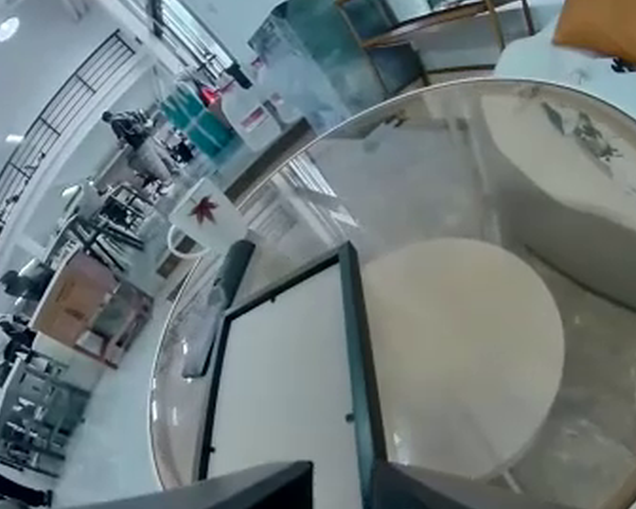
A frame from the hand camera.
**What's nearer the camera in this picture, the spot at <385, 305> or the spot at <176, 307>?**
spot at <176, 307>

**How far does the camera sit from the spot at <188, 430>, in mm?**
276

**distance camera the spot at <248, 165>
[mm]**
2093

